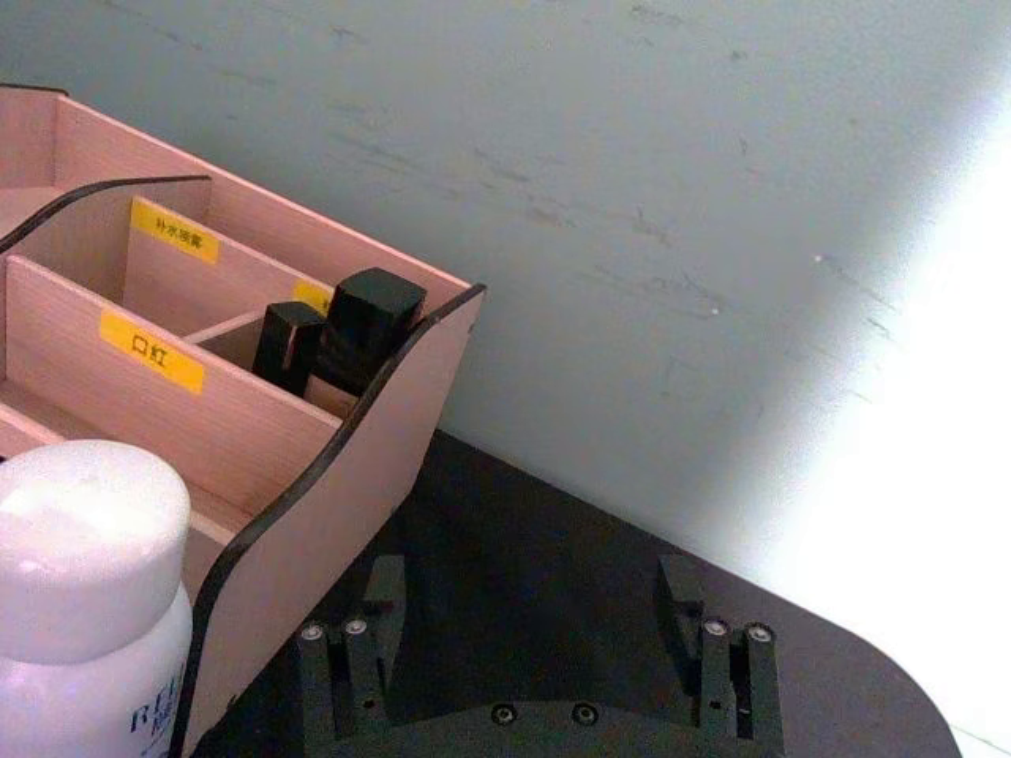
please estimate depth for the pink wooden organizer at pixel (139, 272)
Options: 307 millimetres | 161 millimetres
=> 307 millimetres
